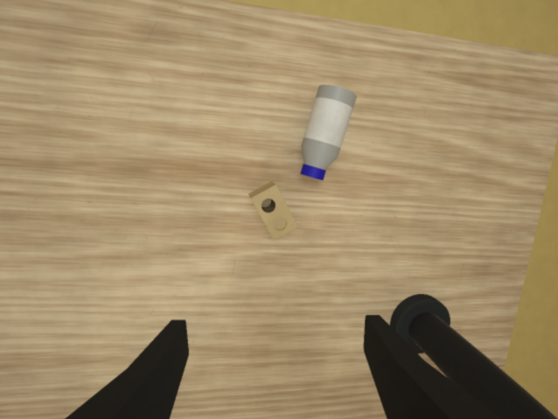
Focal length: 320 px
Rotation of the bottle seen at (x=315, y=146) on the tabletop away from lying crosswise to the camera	73 degrees
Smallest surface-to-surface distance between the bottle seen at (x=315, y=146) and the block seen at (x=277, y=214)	3 centimeters
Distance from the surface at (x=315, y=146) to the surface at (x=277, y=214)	9 centimeters
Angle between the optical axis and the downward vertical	15 degrees
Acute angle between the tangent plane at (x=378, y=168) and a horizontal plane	0 degrees
